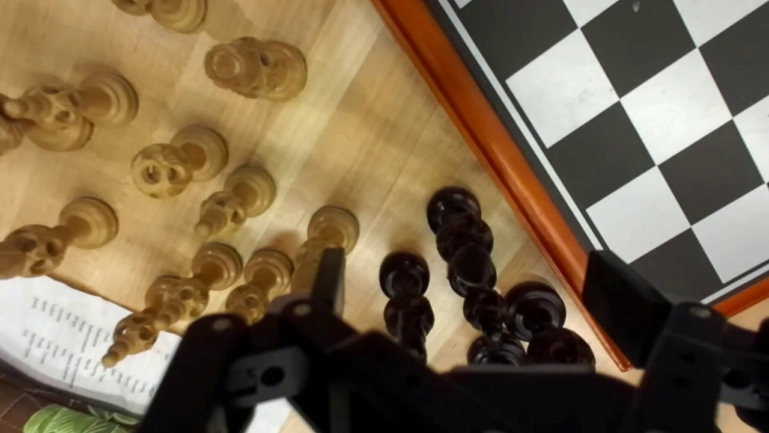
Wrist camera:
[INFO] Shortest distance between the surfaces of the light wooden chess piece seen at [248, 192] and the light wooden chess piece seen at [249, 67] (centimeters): 4
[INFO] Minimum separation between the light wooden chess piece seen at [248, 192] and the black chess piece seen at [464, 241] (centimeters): 9
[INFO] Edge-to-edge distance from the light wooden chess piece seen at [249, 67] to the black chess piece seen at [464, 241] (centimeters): 9
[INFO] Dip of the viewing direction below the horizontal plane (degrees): 73
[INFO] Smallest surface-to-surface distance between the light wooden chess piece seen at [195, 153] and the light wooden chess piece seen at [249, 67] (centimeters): 4
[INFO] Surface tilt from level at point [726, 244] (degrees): 0
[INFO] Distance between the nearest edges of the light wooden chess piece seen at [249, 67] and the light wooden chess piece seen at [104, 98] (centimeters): 7
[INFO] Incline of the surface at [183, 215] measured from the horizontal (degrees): 0
